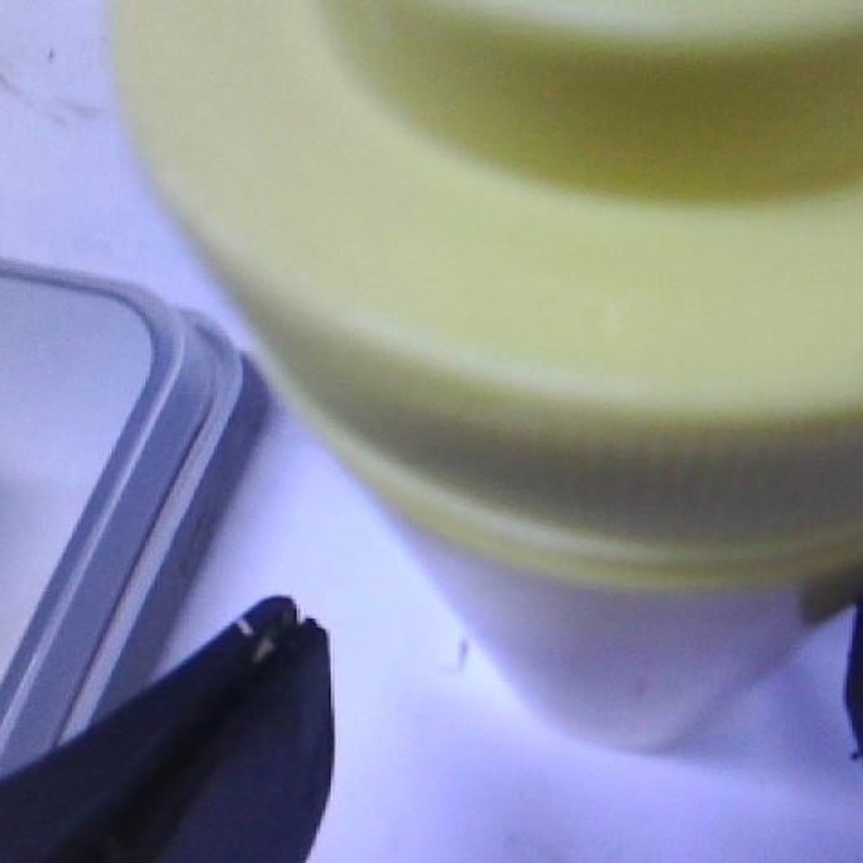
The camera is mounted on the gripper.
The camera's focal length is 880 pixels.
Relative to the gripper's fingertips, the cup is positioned 6 millimetres to the right, 53 millimetres up and 23 millimetres back.
